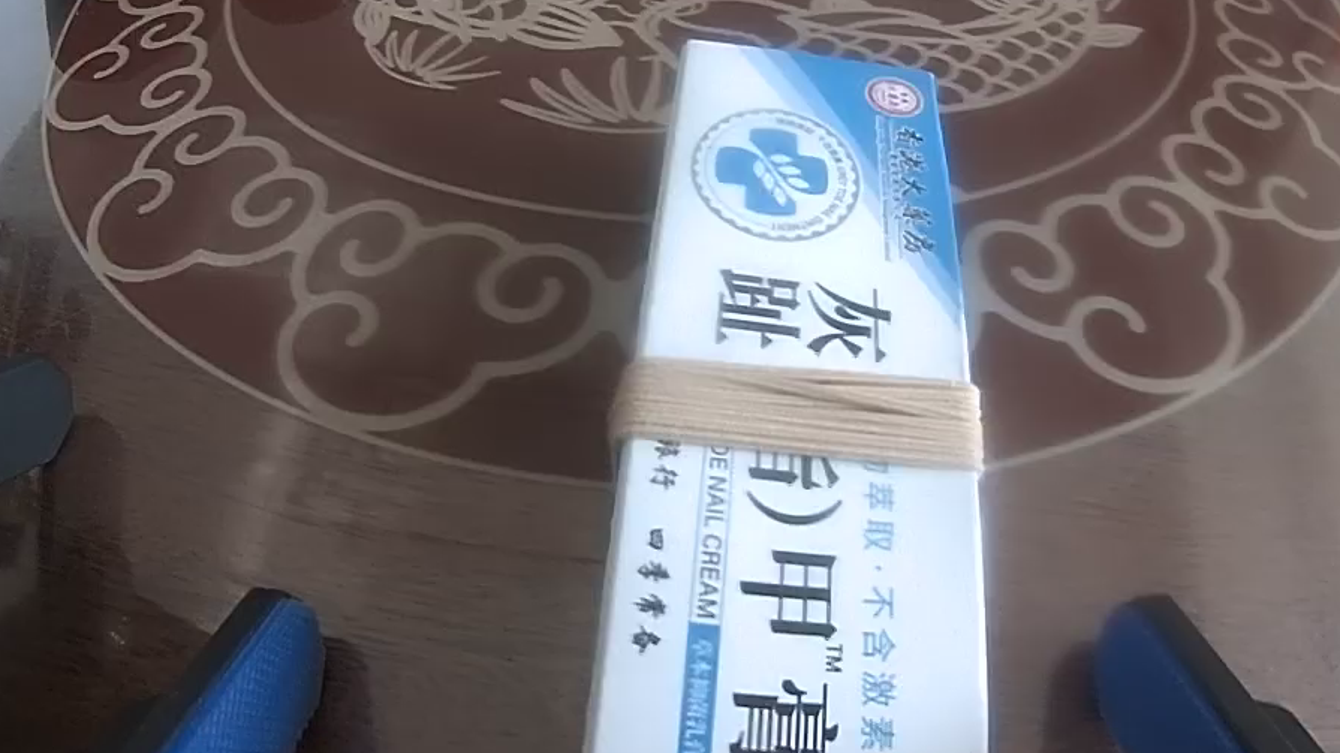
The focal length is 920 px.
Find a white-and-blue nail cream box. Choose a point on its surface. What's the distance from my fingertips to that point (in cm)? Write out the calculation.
Where the fingertips would meet: pixel (710, 589), depth ≈ 12.9 cm
White-and-blue nail cream box: pixel (800, 538), depth ≈ 9.7 cm
Ahead = object depth - fingertip depth = 9.7 - 12.9 = -3.2 cm
Right of the fingertips ≈ 0.9 cm
Down from the fingertips ≈ -1.5 cm
Straight-line distance = √(ahead² + right² + down²) = √((-3.2)² + 0.9² + (-1.5)²) = 3.6 cm
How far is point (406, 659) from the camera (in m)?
0.11
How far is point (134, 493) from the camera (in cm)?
12.7
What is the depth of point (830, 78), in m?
0.14
